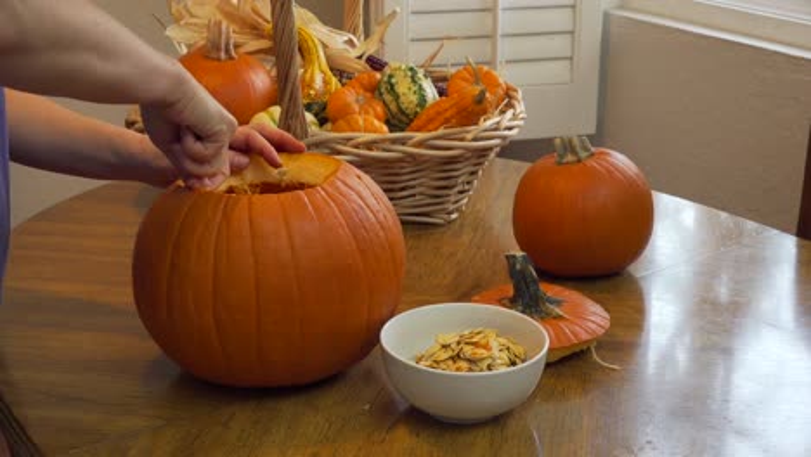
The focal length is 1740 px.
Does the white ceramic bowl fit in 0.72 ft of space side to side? Yes.
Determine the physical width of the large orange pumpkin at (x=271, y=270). 0.9 ft.
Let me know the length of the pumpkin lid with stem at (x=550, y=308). 0.5 ft.
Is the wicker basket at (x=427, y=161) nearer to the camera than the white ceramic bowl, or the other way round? The white ceramic bowl.
